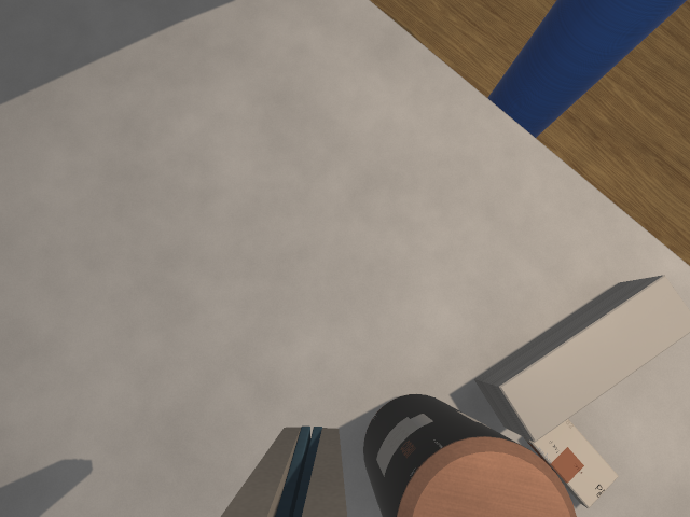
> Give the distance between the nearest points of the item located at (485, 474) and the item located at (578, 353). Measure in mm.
22
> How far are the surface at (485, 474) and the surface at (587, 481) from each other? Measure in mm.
158
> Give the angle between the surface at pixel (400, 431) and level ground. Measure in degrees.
90
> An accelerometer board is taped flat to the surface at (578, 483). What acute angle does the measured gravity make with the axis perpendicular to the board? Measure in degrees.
0
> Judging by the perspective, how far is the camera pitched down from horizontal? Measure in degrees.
80
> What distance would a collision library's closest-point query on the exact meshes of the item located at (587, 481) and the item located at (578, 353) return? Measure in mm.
6
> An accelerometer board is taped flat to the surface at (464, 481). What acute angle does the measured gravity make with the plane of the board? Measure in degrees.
90
